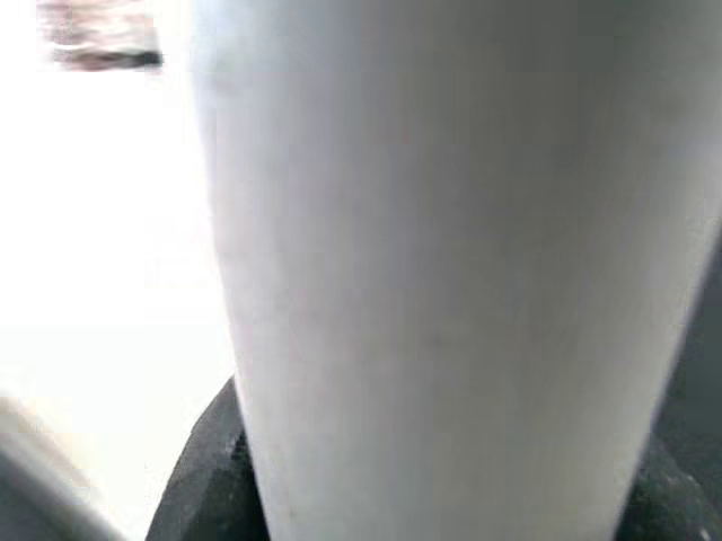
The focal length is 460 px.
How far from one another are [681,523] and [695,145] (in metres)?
0.047

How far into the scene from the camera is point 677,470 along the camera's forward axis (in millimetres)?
63

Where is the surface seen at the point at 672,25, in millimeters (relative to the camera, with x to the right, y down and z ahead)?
(27, -21, 39)

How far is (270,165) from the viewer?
1.82 inches

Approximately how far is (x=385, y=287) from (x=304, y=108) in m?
0.019

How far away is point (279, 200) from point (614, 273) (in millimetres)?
36

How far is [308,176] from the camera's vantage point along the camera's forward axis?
0.045 meters

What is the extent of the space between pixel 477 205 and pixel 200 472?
0.049m

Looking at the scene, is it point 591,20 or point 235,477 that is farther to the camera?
point 235,477

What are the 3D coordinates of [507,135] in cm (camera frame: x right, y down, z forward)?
(1.3, -1.2, 4.1)

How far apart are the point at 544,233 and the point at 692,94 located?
1.9cm

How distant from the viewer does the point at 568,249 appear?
0.150 ft

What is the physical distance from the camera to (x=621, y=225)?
4.6 cm

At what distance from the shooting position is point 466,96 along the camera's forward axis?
0.131 ft

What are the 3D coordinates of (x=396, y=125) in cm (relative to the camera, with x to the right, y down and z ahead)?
(0.3, -1.3, 4.1)

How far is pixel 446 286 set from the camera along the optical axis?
4.7 cm

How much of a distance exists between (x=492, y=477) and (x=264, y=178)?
0.148ft

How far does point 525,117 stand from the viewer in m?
0.040

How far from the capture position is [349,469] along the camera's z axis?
0.057 meters

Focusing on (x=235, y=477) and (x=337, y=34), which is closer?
(x=337, y=34)
